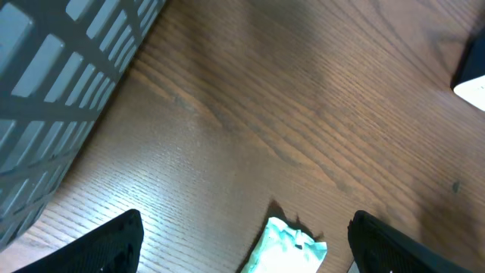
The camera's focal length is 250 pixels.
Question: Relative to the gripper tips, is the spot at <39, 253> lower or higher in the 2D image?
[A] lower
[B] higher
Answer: [A] lower

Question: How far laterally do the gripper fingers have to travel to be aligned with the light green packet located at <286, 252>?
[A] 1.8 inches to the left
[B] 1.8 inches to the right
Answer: [B] 1.8 inches to the right

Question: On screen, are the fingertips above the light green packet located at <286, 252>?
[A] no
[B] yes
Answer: [B] yes

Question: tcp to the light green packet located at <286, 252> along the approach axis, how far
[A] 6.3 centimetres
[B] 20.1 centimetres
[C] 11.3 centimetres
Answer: [C] 11.3 centimetres

